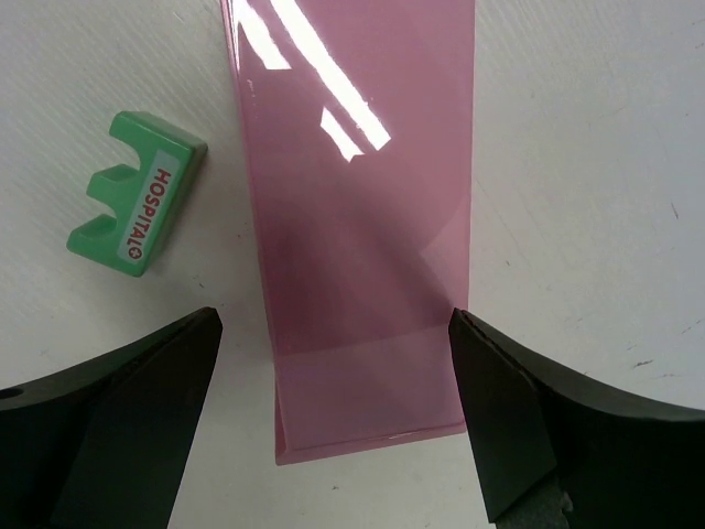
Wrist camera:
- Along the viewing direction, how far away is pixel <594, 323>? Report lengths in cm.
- 25 cm.
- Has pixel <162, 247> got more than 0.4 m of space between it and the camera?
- No.
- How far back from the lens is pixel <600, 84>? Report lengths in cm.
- 21 cm.
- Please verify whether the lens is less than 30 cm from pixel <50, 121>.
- Yes.
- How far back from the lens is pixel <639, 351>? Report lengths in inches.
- 11 in.
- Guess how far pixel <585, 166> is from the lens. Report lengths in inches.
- 9 in.
